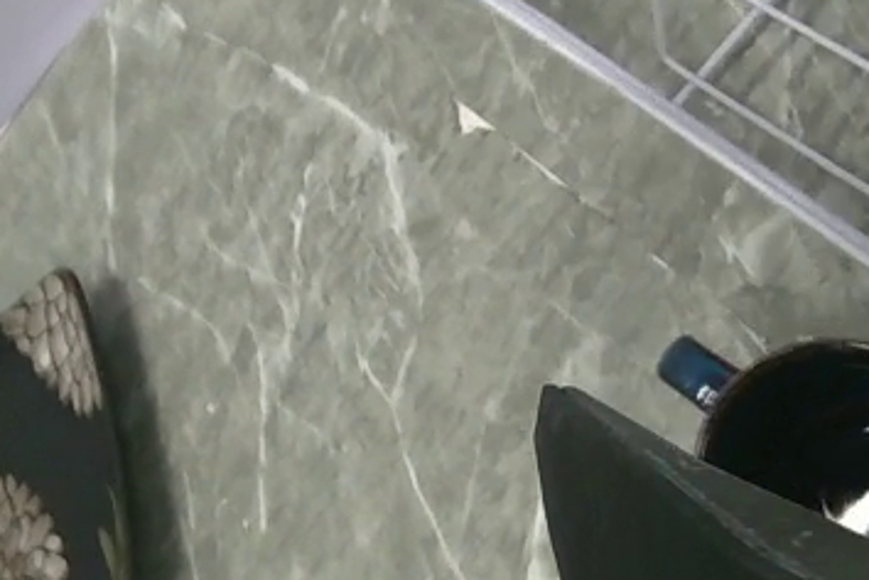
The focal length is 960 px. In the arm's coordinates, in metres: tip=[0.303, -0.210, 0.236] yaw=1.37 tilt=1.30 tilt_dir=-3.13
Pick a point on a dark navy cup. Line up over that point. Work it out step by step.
Dark navy cup: at (845, 428)
Where the gripper would land: (681, 531)
Error right in the image ~ 0.059 m
Error up in the image ~ 0.018 m
Image right, in the arm's axes = (cos(yaw), sin(yaw)) = (cos(1.37), sin(1.37)) = (0.199, 0.980)
Image up, in the arm's axes = (-sin(yaw), cos(yaw)) = (-0.980, 0.199)
Move = error right * image right + error up * image up = 0.059 * (0.199, 0.980) + 0.018 * (-0.980, 0.199) = (-0.006, 0.061) m
Target = tip + move = (0.303, -0.210) + (-0.006, 0.061) = (0.297, -0.149) m
Distance to move = sqrt((-0.006)**2 + 0.061**2) = 0.061 m
Lined up before moving (within 0.02 m)? 0.061 >= 0.02, so no
